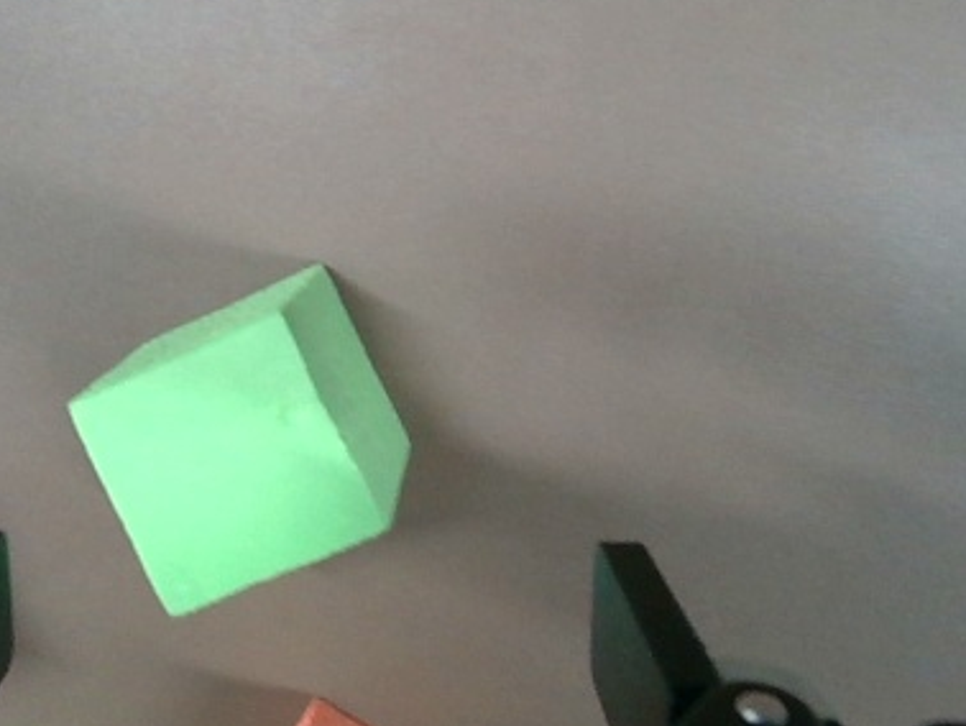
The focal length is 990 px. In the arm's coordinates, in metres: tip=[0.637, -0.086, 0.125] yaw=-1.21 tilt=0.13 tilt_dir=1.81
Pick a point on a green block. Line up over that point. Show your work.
Green block: pixel (244, 438)
Spot straight below the gripper: (363, 451)
Error right in the image: about -0.028 m
Error up in the image: about 0.005 m
Image right, in the arm's axes = (cos(yaw), sin(yaw)) = (cos(-1.21), sin(-1.21)) = (0.353, -0.936)
Image up, in the arm's axes = (-sin(yaw), cos(yaw)) = (0.936, 0.353)
Move = error right * image right + error up * image up = -0.028 * (0.353, -0.936) + 0.005 * (0.936, 0.353) = (-0.005, 0.028) m
Goal = tip + move = (0.637, -0.086) + (-0.005, 0.028) = (0.632, -0.058) m
Length of the move = sqrt((-0.005)^2 + 0.028^2) = 0.028 m
Lined up before the move (within 0.02 m)? 0.028 >= 0.02, so no
